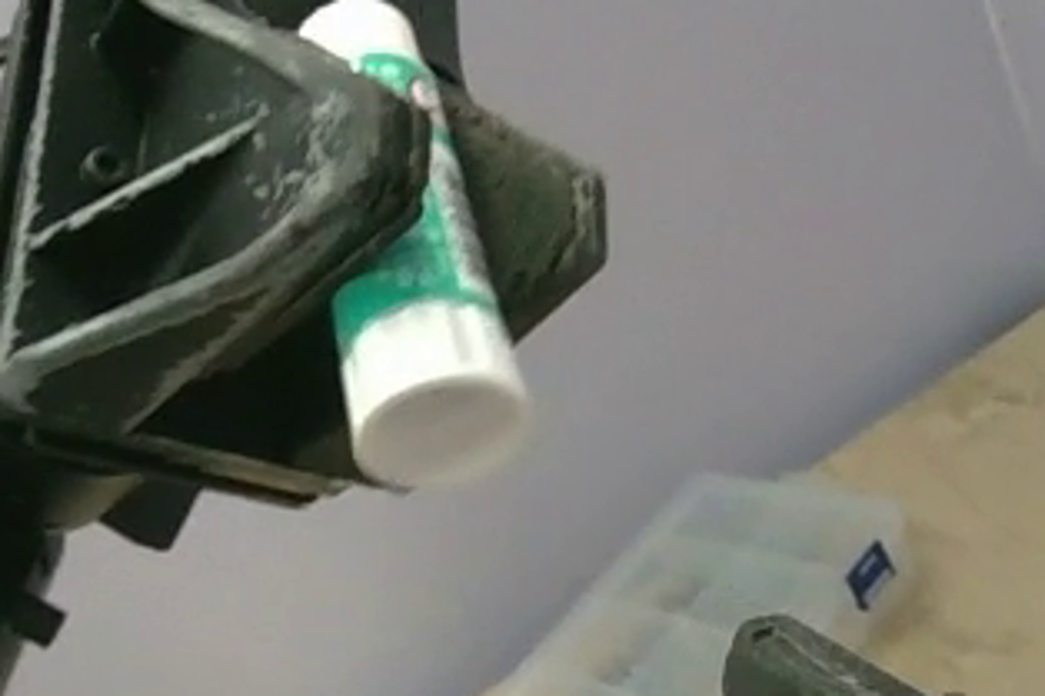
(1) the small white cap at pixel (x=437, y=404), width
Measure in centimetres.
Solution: Around 1.9 cm
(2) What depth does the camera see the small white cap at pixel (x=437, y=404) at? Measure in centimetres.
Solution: Around 15.5 cm
